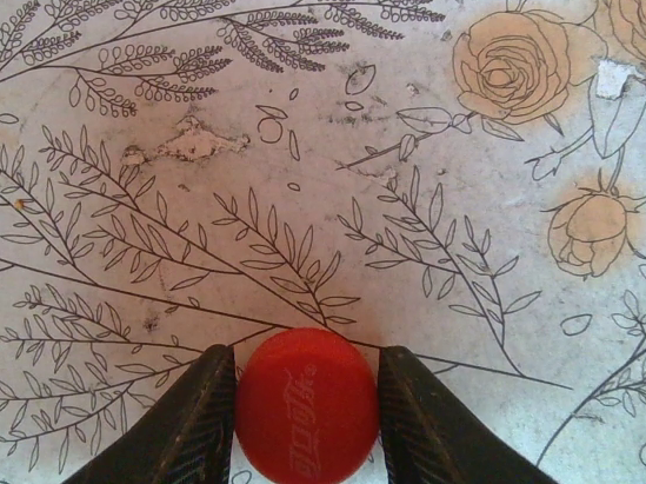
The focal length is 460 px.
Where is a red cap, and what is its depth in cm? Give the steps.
Position in the image: (307, 429)
Opposite edges: (235, 409), (377, 409)
Size in pixels = 377 − 235 = 142 px
True size ≈ 2.8 cm
Depth = focal length × true size / size in pixels = 460 × 2.8 / 142 = 9.1 cm
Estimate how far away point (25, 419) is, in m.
0.10
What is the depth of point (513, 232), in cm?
10.0
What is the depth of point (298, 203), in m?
0.10
